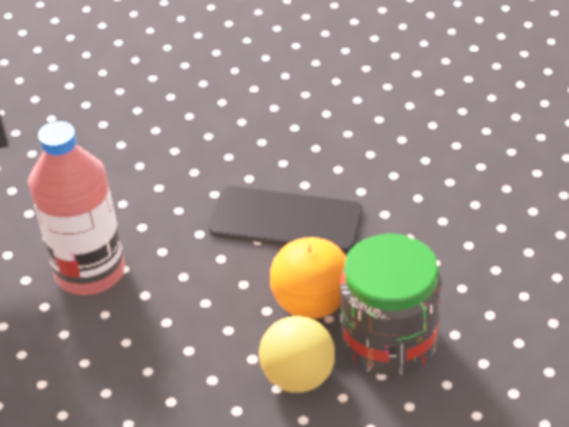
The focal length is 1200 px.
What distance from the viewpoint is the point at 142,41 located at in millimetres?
1467

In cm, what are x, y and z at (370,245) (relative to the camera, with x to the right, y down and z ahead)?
(7.6, 2.8, 105.5)

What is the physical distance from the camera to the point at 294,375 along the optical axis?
1.030m

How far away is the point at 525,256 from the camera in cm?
117.8

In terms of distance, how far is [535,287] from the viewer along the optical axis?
1148 millimetres

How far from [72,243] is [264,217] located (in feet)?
0.670

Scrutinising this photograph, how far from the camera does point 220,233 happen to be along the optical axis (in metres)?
1.212

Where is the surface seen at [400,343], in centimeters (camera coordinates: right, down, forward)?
(10.1, 11.3, 104.0)

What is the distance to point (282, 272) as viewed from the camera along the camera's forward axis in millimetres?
1097

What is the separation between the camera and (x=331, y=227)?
1.210 metres

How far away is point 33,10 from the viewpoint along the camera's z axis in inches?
59.97

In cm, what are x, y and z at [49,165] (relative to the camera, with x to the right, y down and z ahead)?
(-20.7, -4.2, 108.3)

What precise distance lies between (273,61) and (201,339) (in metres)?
0.432

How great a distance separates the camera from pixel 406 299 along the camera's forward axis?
3.309ft
